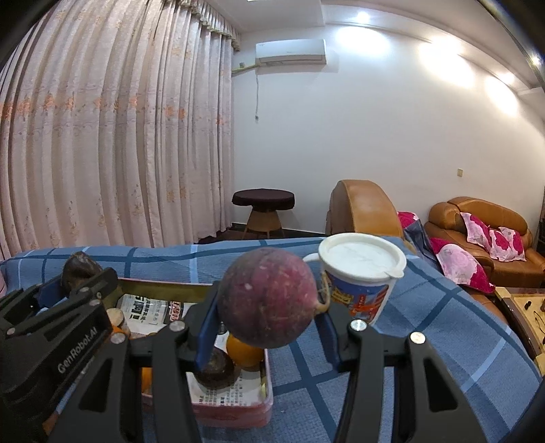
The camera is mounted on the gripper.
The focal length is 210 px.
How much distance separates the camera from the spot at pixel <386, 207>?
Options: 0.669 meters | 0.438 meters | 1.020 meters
1.020 meters
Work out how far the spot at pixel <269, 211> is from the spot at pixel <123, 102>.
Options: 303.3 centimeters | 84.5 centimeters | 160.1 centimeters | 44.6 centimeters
160.1 centimeters
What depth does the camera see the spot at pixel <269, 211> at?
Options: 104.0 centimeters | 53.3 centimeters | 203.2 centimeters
203.2 centimeters
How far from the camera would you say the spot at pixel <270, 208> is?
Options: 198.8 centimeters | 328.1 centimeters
198.8 centimeters
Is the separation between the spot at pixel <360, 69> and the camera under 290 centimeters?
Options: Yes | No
Yes
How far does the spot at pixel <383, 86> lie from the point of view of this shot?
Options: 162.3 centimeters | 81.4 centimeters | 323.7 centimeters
162.3 centimeters
